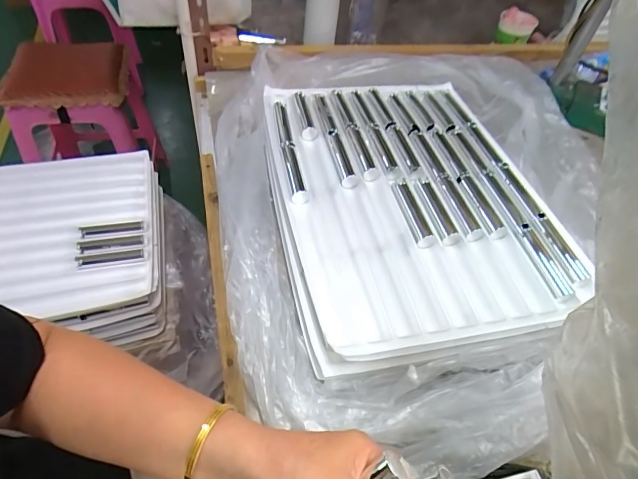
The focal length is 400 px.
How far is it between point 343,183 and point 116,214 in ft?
1.346

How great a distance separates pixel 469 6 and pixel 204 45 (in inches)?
30.49

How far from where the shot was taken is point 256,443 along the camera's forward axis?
0.847 feet

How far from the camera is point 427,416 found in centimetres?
35.8

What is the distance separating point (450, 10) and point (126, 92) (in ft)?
3.061

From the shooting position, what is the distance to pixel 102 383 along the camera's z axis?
288 millimetres

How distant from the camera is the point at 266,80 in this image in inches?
26.03

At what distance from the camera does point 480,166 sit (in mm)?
515

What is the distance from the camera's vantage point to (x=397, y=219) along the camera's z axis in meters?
0.454

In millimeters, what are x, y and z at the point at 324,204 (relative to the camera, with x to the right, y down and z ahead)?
(7, -41, 473)

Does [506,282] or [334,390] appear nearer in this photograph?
[334,390]

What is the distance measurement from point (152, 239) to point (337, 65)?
1.342 feet

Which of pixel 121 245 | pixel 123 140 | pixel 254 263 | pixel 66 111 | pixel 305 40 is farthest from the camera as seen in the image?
pixel 123 140

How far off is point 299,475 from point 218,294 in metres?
0.262

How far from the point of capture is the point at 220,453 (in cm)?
26.0

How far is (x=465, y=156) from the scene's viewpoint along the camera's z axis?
531 mm

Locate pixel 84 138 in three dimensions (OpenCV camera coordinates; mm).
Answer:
(-886, -381, 1505)

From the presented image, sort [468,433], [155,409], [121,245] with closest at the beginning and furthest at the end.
[155,409] → [468,433] → [121,245]

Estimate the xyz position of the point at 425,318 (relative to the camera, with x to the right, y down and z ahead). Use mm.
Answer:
(115, 85, 429)

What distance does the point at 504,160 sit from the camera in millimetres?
532

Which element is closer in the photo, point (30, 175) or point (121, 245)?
point (121, 245)

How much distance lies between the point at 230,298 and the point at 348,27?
700mm
